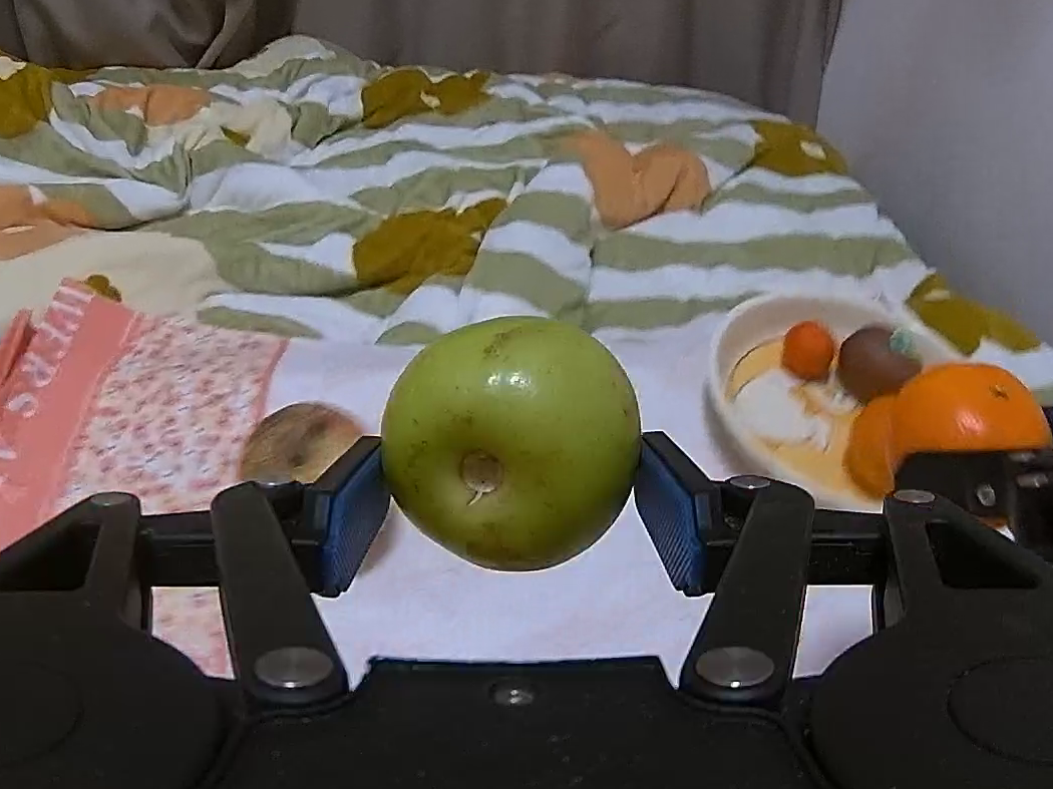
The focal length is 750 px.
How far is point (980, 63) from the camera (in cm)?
97.1
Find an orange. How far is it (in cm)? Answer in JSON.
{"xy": [867, 458], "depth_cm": 37.4}
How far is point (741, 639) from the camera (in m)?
0.067
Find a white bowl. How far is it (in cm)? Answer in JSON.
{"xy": [751, 332], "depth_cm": 47.7}
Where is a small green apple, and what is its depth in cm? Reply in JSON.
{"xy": [511, 431], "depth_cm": 12.7}
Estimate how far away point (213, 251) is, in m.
0.794
